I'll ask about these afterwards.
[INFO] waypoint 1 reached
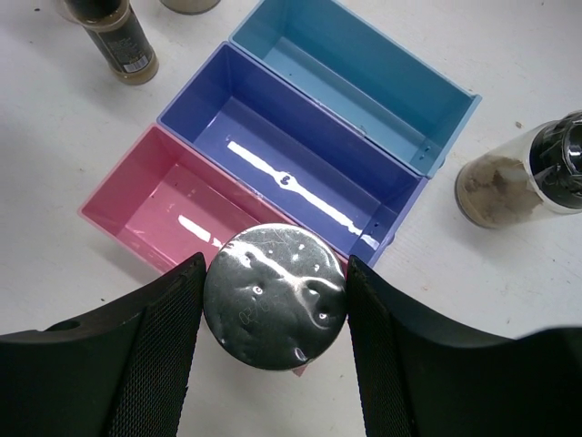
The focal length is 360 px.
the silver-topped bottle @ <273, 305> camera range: 13.0cm
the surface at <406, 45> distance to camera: 33.5cm
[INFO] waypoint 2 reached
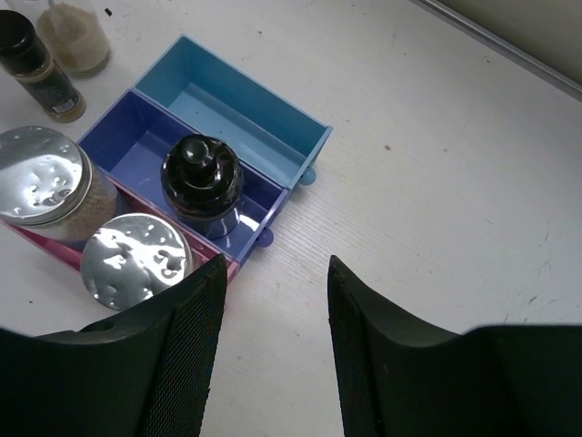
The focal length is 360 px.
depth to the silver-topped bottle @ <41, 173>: 20.1cm
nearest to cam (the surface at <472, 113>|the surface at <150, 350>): The surface at <150, 350>
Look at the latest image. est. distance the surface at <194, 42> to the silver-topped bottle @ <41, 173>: 19.7cm
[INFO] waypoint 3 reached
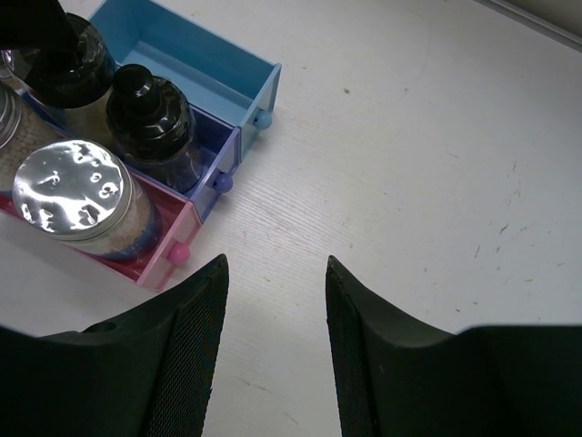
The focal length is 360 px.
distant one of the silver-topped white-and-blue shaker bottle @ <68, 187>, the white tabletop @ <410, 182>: The white tabletop
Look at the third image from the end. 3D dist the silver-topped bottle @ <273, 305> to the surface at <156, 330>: 4.6cm
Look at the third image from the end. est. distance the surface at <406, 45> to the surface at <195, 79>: 21.2cm
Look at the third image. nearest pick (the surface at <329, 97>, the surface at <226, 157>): The surface at <226, 157>
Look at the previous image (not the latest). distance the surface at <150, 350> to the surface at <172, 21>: 44.7cm
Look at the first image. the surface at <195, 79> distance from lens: 23.5cm
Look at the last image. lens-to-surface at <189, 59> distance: 37.4cm
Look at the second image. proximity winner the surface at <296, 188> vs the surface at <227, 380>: The surface at <227, 380>
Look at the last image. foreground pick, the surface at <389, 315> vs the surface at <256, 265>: The surface at <389, 315>
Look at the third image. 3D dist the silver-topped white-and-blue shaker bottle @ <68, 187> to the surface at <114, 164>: 2.6cm
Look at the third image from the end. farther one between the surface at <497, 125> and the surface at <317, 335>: The surface at <497, 125>
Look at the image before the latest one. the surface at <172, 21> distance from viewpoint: 41.5cm
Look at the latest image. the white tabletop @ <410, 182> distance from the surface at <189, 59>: 27.2cm
